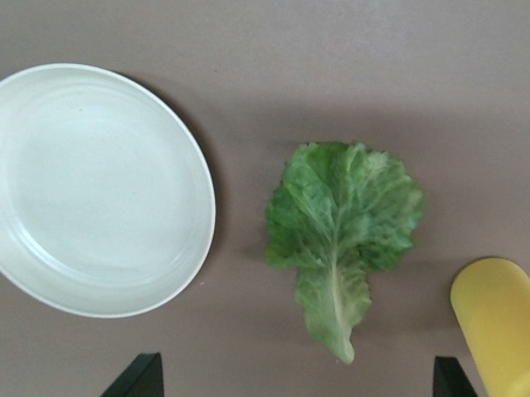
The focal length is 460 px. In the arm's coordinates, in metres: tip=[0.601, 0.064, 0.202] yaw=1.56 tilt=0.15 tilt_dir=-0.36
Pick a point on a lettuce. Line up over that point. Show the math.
Lettuce: pixel (345, 209)
Going straight down, the gripper lands at: (329, 216)
Offset right in the image ≈ 0.012 m
Offset up in the image ≈ 0.004 m
Image right, in the arm's axes = (cos(yaw), sin(yaw)) = (cos(1.56), sin(1.56)) = (0.011, 1.000)
Image up, in the arm's axes = (-sin(yaw), cos(yaw)) = (-1.000, 0.011)
Move = offset right × image right + offset up × image up = 0.012 × (0.011, 1.000) + 0.004 × (-1.000, 0.011) = (-0.004, 0.012) m
Goal = tip + move = (0.601, 0.064) + (-0.004, 0.012) = (0.597, 0.076) m
Distance to move = √((-0.004)² + 0.012²) = 0.013 m
Lined up before the move (within 0.02 m)? 0.013 < 0.02, so yes
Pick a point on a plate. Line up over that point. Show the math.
Plate: pixel (86, 189)
Going straight down, the gripper lands at: (329, 216)
Offset right in the image ≈ -0.193 m
Offset up in the image ≈ 0.017 m
Image right, in the arm's axes = (cos(yaw), sin(yaw)) = (cos(1.56), sin(1.56)) = (0.011, 1.000)
Image up, in the arm's axes = (-sin(yaw), cos(yaw)) = (-1.000, 0.011)
Move = offset right × image right + offset up × image up = -0.193 × (0.011, 1.000) + 0.017 × (-1.000, 0.011) = (-0.019, -0.193) m
Goal = tip + move = (0.601, 0.064) + (-0.019, -0.193) = (0.582, -0.129) m
Distance to move = √((-0.019)² + (-0.193)²) = 0.194 m
Lined up before the move (within 0.02 m)? 0.194 ≥ 0.02, so no
